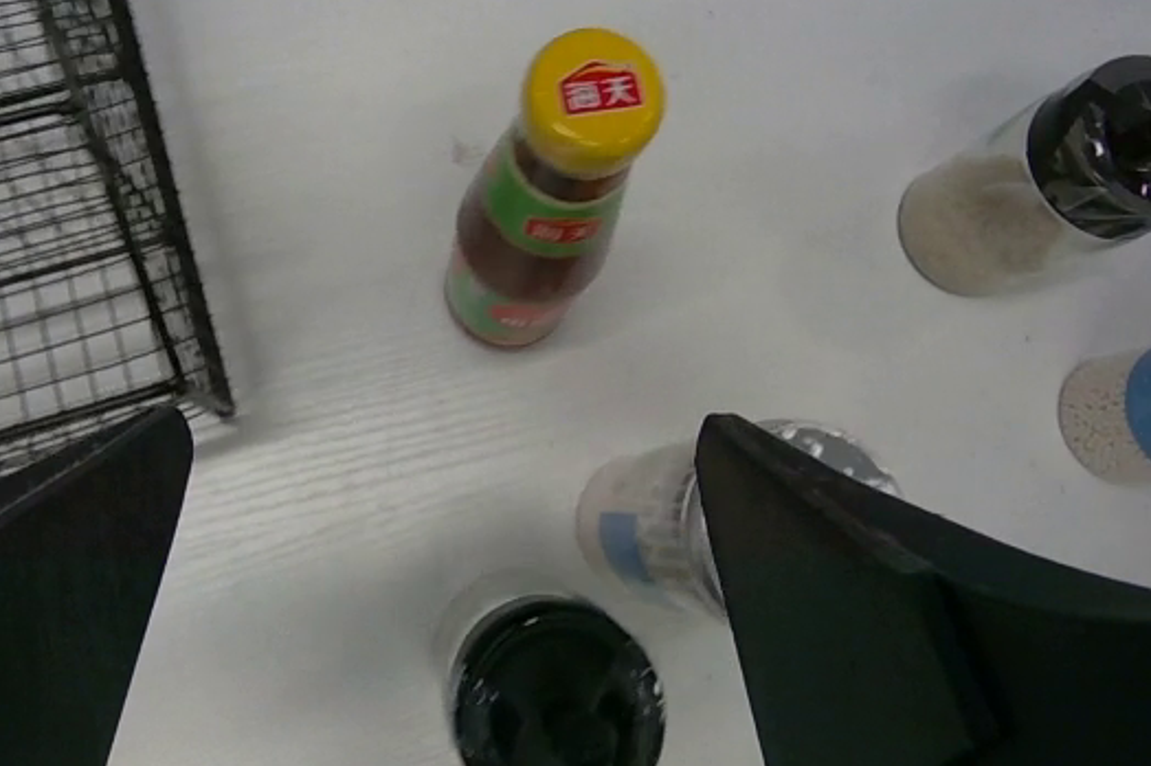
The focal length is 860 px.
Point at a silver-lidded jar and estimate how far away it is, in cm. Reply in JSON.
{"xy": [1081, 174], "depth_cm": 29.4}
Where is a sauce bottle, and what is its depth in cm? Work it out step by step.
Pixel: (539, 209)
Opposite edges: (487, 160), (616, 216)
Span in the image = √((616 − 487)² + (216 − 160)²) = 141 px
Real span ≈ 3.8 cm
Distance from the camera = focal length × real span ÷ span in the image = 860 × 3.8 ÷ 141 = 23.2 cm
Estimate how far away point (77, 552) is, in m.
0.111
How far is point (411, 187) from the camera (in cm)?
38.2
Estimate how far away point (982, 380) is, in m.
0.385
